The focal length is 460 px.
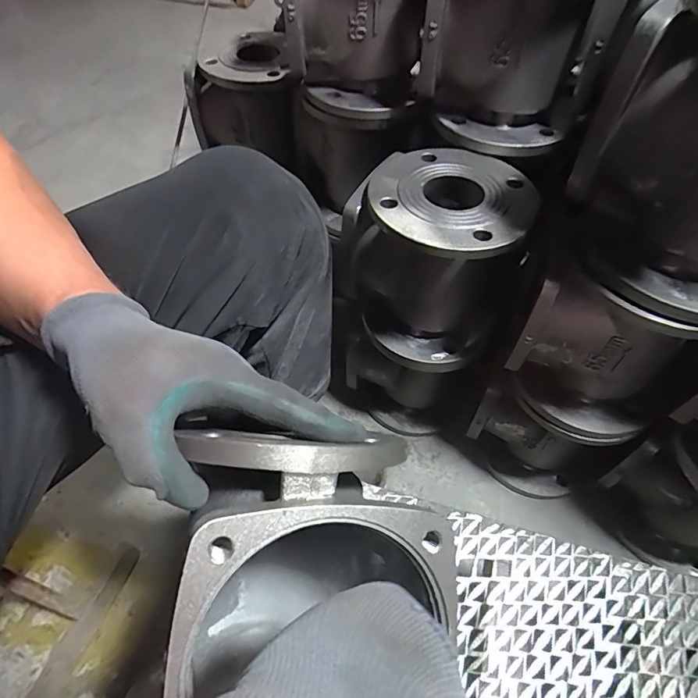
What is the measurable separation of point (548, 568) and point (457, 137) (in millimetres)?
470

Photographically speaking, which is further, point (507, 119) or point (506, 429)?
point (506, 429)

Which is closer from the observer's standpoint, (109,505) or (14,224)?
(14,224)

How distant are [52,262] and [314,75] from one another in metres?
0.42

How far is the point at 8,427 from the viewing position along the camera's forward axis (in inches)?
13.47

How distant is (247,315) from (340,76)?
1.242ft

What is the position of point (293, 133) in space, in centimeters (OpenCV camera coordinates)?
(-8.6, -33.5, 71.0)

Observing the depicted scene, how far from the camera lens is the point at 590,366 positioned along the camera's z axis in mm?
481

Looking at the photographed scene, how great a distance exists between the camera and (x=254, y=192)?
1.049ft

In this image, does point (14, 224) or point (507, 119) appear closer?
point (14, 224)

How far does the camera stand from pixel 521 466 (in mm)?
687

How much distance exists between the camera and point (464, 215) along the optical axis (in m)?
0.44

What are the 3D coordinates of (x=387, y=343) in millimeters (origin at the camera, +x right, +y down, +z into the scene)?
(49, -7, 582)

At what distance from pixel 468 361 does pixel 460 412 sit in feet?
0.35

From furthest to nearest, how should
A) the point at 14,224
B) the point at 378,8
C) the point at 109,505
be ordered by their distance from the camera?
the point at 109,505
the point at 378,8
the point at 14,224

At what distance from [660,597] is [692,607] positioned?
0.03 m

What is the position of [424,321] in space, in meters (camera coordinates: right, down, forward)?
(0.094, -0.034, 0.567)

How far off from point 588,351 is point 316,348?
0.942ft

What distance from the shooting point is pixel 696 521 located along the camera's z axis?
580 millimetres

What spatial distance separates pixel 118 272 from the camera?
13.18 inches

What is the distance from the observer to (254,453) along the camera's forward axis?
239mm

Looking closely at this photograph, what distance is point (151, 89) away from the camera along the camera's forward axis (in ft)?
4.58

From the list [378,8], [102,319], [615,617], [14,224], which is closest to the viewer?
[102,319]
